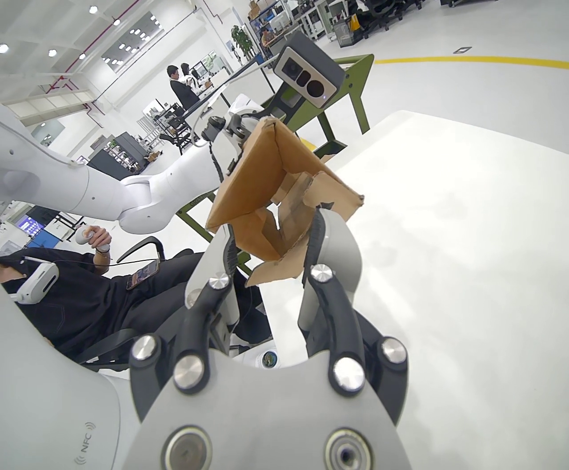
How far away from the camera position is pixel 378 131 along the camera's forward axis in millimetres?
608

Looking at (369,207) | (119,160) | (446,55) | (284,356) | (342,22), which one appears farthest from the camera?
(119,160)

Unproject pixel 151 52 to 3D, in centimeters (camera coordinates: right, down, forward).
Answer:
(-296.4, -437.0, 505.3)

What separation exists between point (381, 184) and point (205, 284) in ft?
1.655

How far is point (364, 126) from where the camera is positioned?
2.170 feet

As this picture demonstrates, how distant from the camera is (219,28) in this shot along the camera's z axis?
5.045 m

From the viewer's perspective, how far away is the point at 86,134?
5.250 meters

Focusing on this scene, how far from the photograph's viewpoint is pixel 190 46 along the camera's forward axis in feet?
16.930

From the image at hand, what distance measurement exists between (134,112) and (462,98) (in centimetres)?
684.6

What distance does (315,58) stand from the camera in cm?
18.5

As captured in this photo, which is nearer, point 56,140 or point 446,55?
point 446,55

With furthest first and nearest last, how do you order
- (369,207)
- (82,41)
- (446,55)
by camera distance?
(82,41)
(446,55)
(369,207)

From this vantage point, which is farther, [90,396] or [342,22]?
[342,22]

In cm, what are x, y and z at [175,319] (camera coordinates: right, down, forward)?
(-3.5, 3.3, 7.8)

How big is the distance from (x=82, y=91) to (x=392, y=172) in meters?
7.700

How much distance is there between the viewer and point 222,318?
0.080m

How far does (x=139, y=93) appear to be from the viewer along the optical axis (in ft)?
17.731

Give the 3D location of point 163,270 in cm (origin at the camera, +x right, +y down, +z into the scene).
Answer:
(-43.4, 16.7, 86.1)

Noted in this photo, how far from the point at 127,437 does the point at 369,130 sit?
2.694 ft

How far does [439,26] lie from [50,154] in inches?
159.77

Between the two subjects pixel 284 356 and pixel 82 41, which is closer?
pixel 284 356

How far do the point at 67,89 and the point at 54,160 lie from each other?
738.6 centimetres

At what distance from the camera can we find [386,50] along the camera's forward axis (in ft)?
8.903
